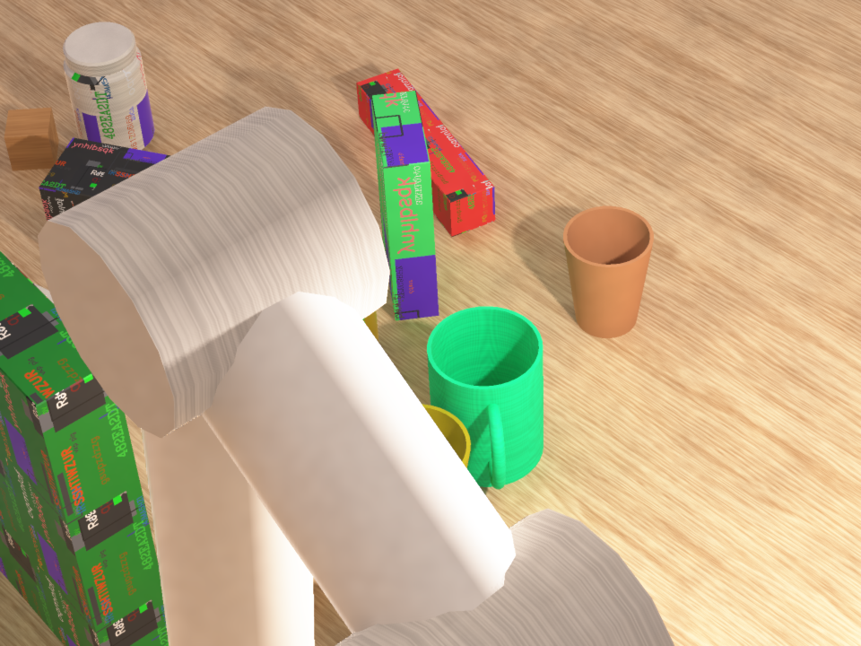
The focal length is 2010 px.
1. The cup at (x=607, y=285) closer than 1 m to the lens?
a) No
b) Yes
a
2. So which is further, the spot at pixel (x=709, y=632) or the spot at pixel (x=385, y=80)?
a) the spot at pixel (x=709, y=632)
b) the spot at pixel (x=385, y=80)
b
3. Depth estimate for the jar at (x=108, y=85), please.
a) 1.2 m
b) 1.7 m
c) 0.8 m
b
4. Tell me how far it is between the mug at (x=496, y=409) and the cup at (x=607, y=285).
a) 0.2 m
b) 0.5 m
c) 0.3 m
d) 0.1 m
a
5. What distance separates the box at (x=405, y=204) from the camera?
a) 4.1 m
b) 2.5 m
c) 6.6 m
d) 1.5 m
d
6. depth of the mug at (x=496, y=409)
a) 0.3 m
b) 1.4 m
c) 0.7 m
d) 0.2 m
b
